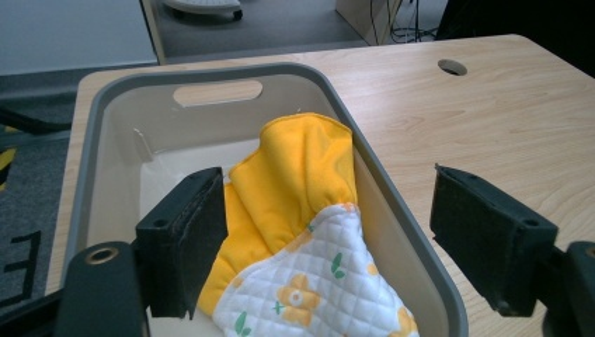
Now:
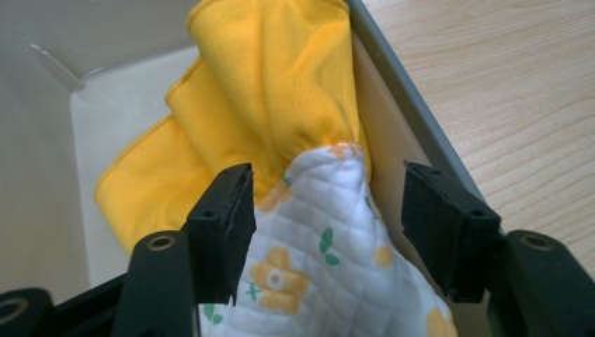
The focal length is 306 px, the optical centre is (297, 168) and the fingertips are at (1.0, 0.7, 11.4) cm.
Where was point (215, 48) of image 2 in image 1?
[277, 145]
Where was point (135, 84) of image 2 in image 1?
[190, 163]
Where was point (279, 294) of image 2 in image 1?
[298, 309]
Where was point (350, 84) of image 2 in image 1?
[352, 174]
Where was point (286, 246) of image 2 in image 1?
[306, 273]
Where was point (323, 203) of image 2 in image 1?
[336, 238]
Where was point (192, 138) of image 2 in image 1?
[244, 199]
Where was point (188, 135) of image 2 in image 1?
[241, 197]
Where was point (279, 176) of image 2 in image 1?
[305, 225]
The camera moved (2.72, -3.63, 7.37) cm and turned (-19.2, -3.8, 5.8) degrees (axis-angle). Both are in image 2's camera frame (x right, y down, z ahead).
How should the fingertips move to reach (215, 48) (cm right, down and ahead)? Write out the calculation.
Same point in image 1: (277, 145)
Lens distortion: small
Without the rotation = (277, 145) rotated by (19.2, 3.8, -5.8) degrees = (289, 37)
Shift in x = 289 − 215 = 74 px
Pixels from centre = 289 − 297 = -8 px
Depth = (focal length × move right − pixels from centre × move ahead) ÷ shift = (306 × 2.72 − (-8) × 7.37) ÷ 74 = (832.32 − (-58.96)) ÷ 74 = 891.28 ÷ 74 = 12.0 cm
Right of the camera = (x − centre x) × depth ÷ focal length = (215 − 297) × 12.0 ÷ 306 = -3.2 cm
Down from the camera = (y − centre y) × depth ÷ focal length = (48 − 168) × 12.0 ÷ 306 = -4.7 cm
From the fingertips = (right, down, depth) − fingertips = (-3.2, -4.7, 12.0) − (1.0, 0.7, 11.4) = (-4.2, -5.4, 0.6) cm
If I closed now, would that point be between the fingertips? no
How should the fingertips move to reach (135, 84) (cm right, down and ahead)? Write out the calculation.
Same point in image 1: (190, 163)
Lens distortion: small
Without the rotation = (190, 163) rotated by (19.2, 3.8, -5.8) degrees = (202, 68)
Shift in x = 202 − 135 = 67 px
Pixels from centre = 202 − 297 = -95 px
Depth = (focal length × move right − pixels from centre × move ahead) ÷ shift = (306 × 2.72 − (-95) × 7.37) ÷ 67 = (832.32 − (-700.15)) ÷ 67 = 1532.47 ÷ 67 = 22.9 cm
Right of the camera = (x − centre x) × depth ÷ focal length = (135 − 297) × 22.9 ÷ 306 = -12.1 cm
Down from the camera = (y − centre y) × depth ÷ focal length = (84 − 168) × 22.9 ÷ 306 = -6.3 cm
From the fingertips = (right, down, depth) − fingertips = (-12.1, -6.3, 22.9) − (1.0, 0.7, 11.4) = (-13.1, -7.0, 11.5) cm
If I closed now, would that point be between the fingertips? no
